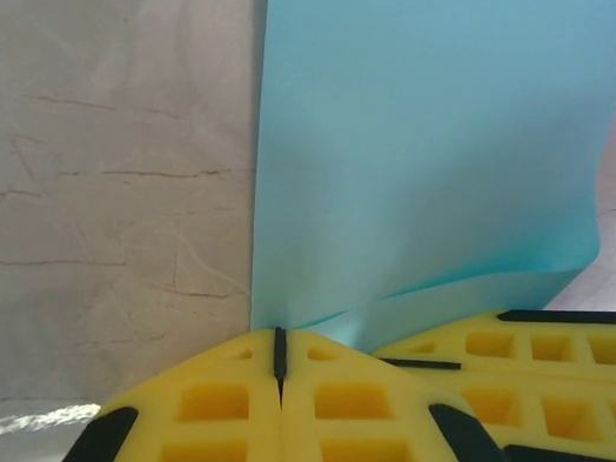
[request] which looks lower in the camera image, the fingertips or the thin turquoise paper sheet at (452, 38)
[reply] the fingertips
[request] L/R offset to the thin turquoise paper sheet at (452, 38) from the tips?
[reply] 1.2 in right
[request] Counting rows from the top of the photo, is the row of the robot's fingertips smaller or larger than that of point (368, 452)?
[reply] smaller
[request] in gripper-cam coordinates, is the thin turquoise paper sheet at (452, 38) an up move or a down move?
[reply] up
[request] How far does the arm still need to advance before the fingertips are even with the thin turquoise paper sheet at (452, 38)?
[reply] about 0.7 in
